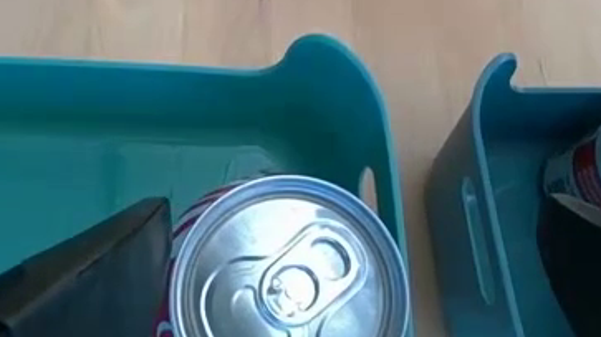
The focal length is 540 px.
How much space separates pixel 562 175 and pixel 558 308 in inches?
2.55

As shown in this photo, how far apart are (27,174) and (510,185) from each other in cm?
23.6

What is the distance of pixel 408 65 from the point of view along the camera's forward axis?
30.0 centimetres

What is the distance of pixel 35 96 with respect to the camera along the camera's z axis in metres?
0.231

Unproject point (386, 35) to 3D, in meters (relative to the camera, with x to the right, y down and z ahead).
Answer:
(0.049, -0.076, 0.304)

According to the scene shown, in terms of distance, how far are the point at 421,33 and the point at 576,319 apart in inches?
9.33

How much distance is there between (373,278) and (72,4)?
9.05 inches

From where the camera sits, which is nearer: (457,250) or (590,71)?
(457,250)

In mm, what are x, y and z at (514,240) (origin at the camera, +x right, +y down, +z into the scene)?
(108, 36, 273)

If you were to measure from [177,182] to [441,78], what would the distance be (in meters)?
0.155

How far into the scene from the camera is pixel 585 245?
0.308 feet

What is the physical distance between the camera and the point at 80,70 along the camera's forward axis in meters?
0.215

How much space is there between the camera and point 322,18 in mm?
300

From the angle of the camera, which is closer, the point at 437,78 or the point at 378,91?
the point at 378,91

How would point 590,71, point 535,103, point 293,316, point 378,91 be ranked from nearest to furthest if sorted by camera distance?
point 293,316 < point 378,91 < point 535,103 < point 590,71

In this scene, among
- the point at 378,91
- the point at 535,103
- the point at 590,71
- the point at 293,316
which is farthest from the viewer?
the point at 590,71

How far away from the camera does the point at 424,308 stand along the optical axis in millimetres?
258

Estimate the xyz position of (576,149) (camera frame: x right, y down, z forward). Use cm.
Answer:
(13.5, -0.9, 25.9)

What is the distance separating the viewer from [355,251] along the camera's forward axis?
0.420 feet

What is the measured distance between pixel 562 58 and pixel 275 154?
0.191m

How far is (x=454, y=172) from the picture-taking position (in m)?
0.231

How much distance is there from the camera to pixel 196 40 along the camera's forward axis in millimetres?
282

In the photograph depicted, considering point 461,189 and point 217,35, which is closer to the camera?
point 461,189
